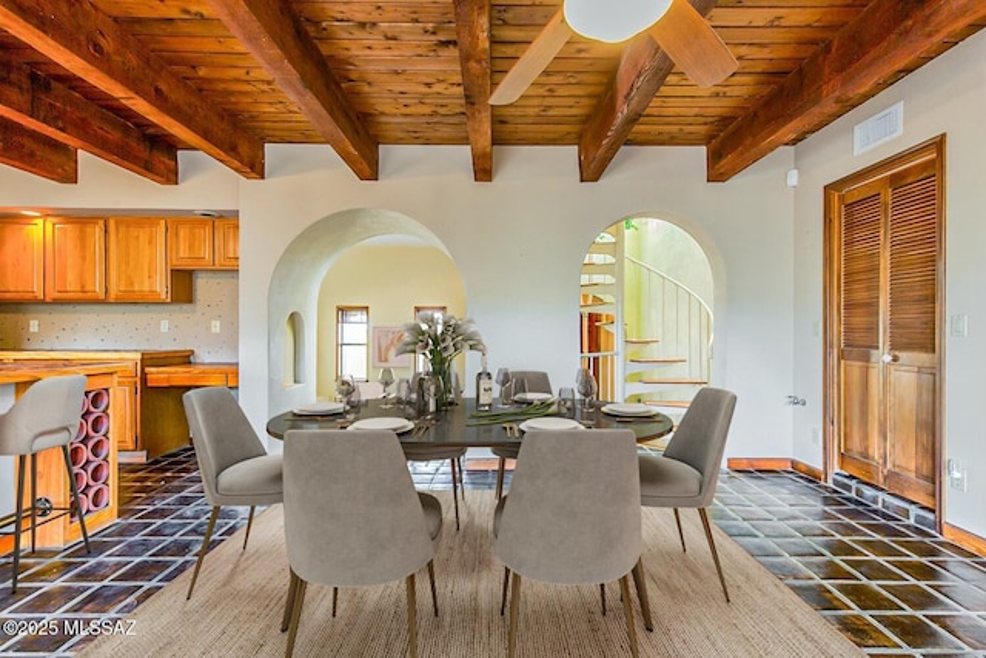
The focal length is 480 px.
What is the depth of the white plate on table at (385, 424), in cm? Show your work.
Edges: (354, 421), (413, 427)
Physical span ~ 23.9 cm
Apparent span = sqrt((413 - 354)**2 + (427 - 421)**2) = 59 px
Depth = focal length * physical span / apparent span = 480 * 23.9 / 59 = 194.4 cm
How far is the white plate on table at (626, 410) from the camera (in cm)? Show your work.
Edges: (600, 409), (658, 412)
Physical span ~ 26.4 cm
Apparent span = sqrt((658 - 600)**2 + (412 - 409)**2) = 58 px
Depth = focal length * physical span / apparent span = 480 * 26.4 / 58 = 218.5 cm
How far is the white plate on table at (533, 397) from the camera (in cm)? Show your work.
Edges: (513, 397), (553, 397)
Physical span ~ 22.1 cm
Apparent span = 553 - 513 = 40 px
Depth = focal length * physical span / apparent span = 480 * 22.1 / 40 = 265.2 cm
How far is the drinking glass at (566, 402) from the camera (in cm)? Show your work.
Edges: (567, 386), (567, 417)
Physical span ~ 15.0 cm
Apparent span = 417 - 386 = 31 px
Depth = focal length * physical span / apparent span = 480 * 15.0 / 31 = 232.3 cm
